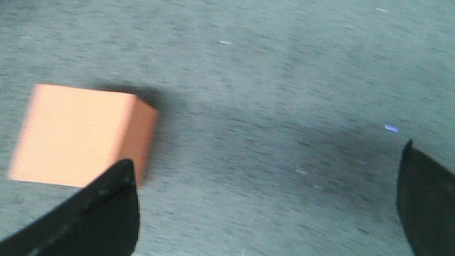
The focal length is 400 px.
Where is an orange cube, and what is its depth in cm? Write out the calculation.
Position in the image: (77, 131)
Endpoints: (22, 130), (149, 145)
Span in the image = √((149 - 22)² + (145 - 130)²) = 128 px
Physical span ≈ 8.3 cm
Distance = focal length · physical span / span in the image = 400 · 8.3 / 128 = 25.9 cm
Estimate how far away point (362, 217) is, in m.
0.29
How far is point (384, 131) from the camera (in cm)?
31.2
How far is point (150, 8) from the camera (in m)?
0.34
